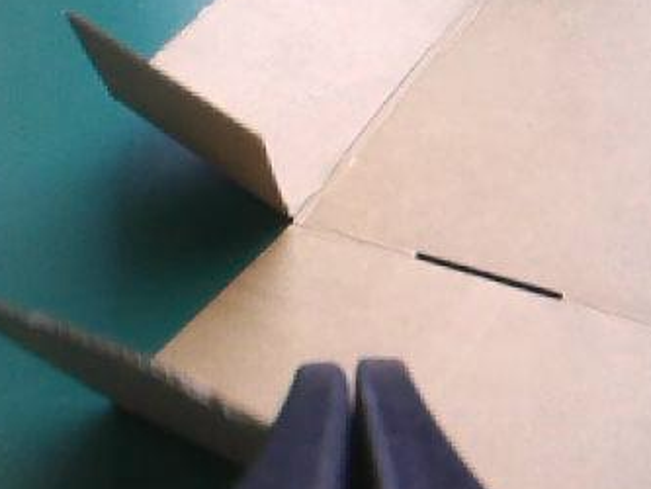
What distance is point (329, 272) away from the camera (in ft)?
1.17

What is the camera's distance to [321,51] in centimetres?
40.9

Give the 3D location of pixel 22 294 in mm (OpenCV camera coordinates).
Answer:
(-113, 18, 365)

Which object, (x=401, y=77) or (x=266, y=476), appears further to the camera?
(x=401, y=77)

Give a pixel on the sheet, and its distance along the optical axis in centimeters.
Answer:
(411, 169), 38.9 centimeters

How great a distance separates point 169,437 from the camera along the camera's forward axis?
31.7 centimetres

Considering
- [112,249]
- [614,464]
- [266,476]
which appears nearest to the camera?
[266,476]

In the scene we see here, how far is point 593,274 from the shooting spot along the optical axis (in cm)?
33.6

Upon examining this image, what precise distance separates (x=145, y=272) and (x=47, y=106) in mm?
129

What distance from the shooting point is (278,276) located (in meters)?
0.36

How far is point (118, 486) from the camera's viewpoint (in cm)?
30.5

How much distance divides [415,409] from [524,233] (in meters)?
0.26

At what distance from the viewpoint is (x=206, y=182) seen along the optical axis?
408 mm

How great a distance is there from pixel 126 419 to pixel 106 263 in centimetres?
7.5

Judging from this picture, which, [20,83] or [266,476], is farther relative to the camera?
[20,83]

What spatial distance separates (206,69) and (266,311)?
0.11m

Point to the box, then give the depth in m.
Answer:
(646,90), 0.381 m

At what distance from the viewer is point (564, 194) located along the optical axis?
361mm

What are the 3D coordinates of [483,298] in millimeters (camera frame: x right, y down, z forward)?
(55, 19, 337)
